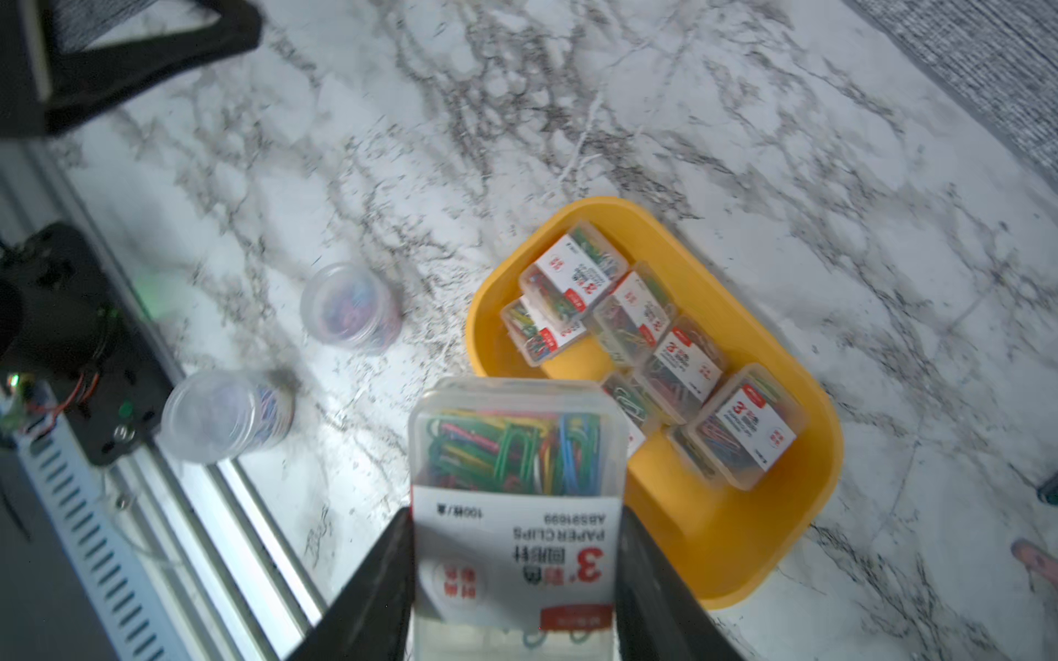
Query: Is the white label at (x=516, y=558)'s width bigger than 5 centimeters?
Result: no
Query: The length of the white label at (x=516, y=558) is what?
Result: around 4.5 centimeters
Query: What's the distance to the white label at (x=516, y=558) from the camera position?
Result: around 8.2 centimeters
